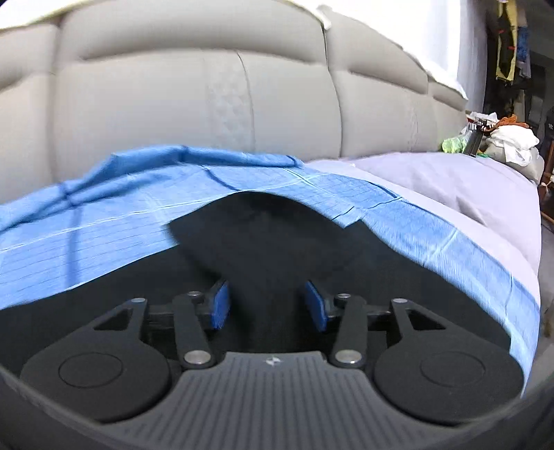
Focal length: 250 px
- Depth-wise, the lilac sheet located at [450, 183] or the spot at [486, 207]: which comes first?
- The spot at [486, 207]
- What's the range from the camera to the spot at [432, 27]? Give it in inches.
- 43.6 inches
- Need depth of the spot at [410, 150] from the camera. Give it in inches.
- 32.4 inches
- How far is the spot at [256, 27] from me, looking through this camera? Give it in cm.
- 45.0 centimetres
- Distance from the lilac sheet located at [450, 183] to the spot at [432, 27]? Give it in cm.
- 147.3 centimetres
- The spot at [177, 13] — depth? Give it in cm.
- 35.2 centimetres
